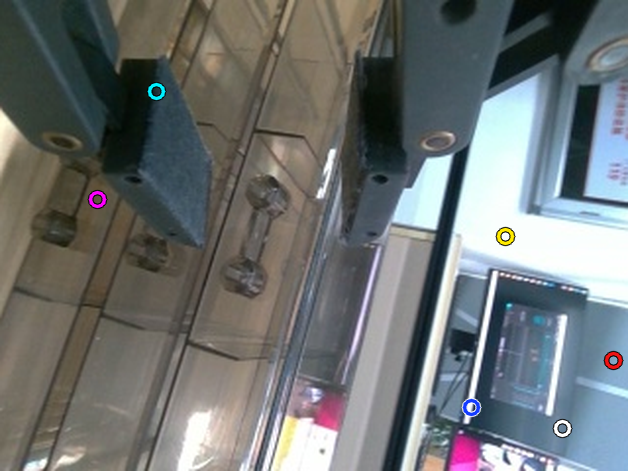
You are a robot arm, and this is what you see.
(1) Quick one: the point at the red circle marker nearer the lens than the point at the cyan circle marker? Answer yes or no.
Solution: no
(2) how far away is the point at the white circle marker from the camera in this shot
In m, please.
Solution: 1.55 meters
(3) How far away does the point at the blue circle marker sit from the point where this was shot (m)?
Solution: 1.63 meters
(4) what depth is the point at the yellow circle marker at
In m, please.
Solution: 1.33 meters
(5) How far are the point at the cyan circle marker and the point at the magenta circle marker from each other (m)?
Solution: 0.08 meters
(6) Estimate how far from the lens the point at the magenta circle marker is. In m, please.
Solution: 0.14 meters
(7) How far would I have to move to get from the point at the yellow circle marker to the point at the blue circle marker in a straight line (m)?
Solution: 0.72 meters
